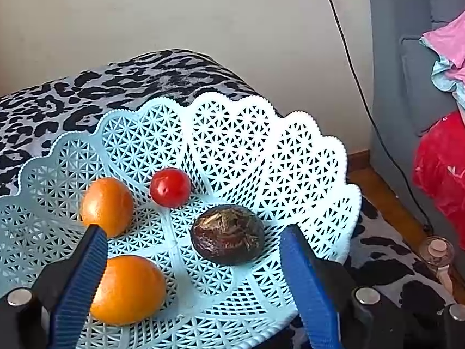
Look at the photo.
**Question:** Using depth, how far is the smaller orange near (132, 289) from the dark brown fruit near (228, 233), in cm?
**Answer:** Roughly 6.2 centimeters in a straight line.

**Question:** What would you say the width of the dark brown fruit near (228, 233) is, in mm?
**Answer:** I'd estimate 42 millimeters.

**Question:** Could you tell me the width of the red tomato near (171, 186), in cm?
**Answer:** About 2.9 centimeters.

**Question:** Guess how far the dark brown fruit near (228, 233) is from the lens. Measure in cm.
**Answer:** The depth is 18.1 centimeters.

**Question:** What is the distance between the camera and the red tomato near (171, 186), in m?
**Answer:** 0.231 meters or so.

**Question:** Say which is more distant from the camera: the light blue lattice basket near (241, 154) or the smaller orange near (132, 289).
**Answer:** The light blue lattice basket is further away.

